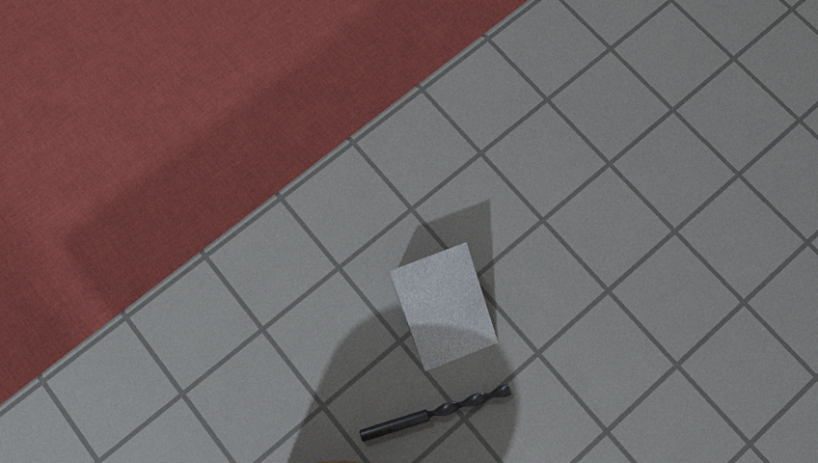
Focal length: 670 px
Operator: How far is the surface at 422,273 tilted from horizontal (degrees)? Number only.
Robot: 29
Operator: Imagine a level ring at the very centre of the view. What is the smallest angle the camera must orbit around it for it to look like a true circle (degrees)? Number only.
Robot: 15
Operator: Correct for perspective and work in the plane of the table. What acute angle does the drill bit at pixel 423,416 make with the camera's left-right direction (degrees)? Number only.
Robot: 17
